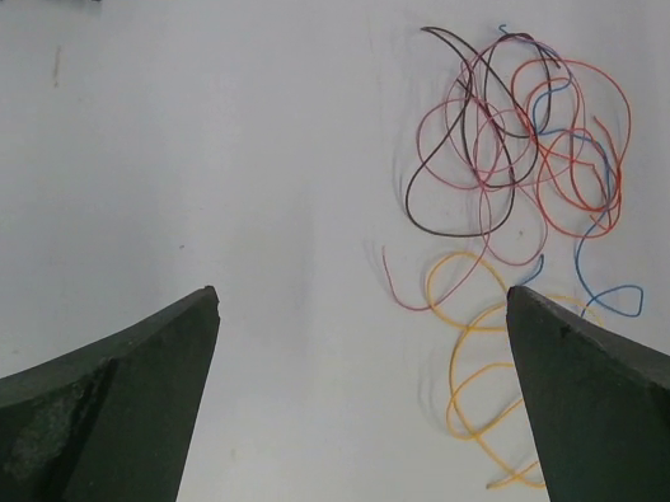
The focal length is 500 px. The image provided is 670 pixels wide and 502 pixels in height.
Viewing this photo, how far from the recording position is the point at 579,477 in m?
0.10

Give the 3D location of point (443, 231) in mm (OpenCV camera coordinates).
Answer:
(81, -14, 366)

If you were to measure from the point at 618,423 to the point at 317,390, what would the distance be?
0.25m

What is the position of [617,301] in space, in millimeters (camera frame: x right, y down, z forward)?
(248, 45, 420)

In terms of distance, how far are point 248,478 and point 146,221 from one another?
6.36 inches

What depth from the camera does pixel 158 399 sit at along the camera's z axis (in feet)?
0.36

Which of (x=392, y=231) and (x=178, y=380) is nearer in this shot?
(x=178, y=380)

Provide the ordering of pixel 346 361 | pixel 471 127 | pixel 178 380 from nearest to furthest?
pixel 178 380 → pixel 346 361 → pixel 471 127

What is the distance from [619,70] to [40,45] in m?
0.48

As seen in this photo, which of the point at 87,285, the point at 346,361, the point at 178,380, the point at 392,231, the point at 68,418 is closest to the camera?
the point at 68,418

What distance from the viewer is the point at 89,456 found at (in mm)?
84

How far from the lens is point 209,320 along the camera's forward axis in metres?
0.14

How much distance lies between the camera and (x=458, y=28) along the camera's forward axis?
1.304ft

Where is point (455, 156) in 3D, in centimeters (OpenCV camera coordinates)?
(9.4, -7.3, 37.9)

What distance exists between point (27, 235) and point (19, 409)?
9.48 inches

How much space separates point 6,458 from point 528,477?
37.9 centimetres

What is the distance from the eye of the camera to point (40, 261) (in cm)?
27.5

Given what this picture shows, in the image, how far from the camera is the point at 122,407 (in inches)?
3.74

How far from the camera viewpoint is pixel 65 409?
3.07 inches

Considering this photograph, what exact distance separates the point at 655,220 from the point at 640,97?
125mm

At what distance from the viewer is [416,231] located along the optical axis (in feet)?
1.18

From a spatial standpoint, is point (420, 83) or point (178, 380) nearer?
point (178, 380)

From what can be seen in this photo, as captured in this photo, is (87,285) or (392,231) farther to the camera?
(392,231)
